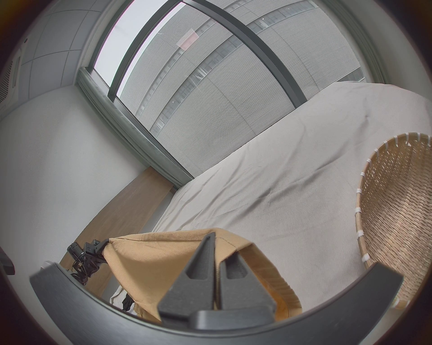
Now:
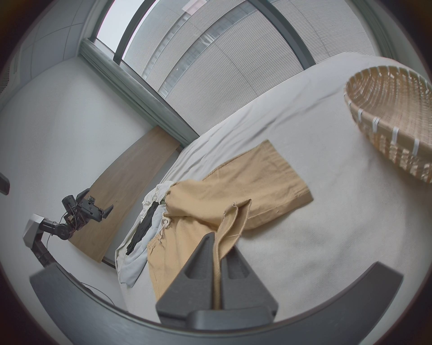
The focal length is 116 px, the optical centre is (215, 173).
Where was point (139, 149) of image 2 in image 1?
[131, 193]
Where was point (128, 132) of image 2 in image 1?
[121, 174]
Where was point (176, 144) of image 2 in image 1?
[169, 186]
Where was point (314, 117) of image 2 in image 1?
[314, 199]
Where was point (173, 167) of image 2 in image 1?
[166, 213]
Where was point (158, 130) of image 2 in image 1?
[151, 172]
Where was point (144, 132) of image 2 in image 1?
[137, 174]
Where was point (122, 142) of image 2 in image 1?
[114, 185]
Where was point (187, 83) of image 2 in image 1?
[179, 125]
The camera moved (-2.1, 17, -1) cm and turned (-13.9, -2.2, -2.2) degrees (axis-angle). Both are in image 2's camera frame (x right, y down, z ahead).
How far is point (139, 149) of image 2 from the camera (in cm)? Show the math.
In image 1: (131, 193)
Lens distortion: too large to triangulate
Estimated depth ≈ 107.9 cm
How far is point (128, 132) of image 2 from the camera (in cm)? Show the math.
In image 1: (121, 174)
Lens distortion: too large to triangulate
Estimated depth ≈ 107.2 cm
